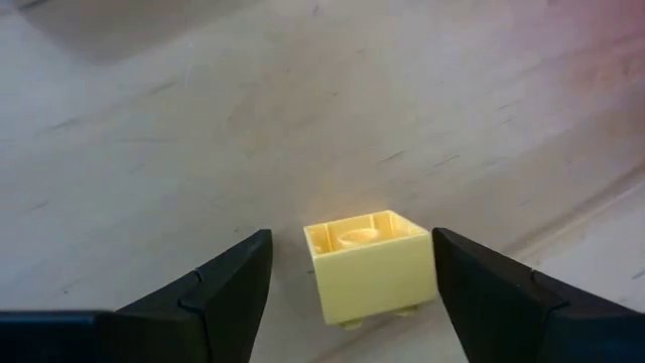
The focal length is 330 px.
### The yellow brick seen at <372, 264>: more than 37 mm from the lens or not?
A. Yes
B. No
A

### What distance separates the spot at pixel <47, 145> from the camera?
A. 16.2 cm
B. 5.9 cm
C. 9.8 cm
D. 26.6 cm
C

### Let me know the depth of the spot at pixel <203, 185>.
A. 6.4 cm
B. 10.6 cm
B

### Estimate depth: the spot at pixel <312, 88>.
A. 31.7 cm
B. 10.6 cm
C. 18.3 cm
B

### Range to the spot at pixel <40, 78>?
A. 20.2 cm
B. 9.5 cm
B

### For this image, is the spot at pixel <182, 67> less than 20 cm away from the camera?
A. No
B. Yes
B

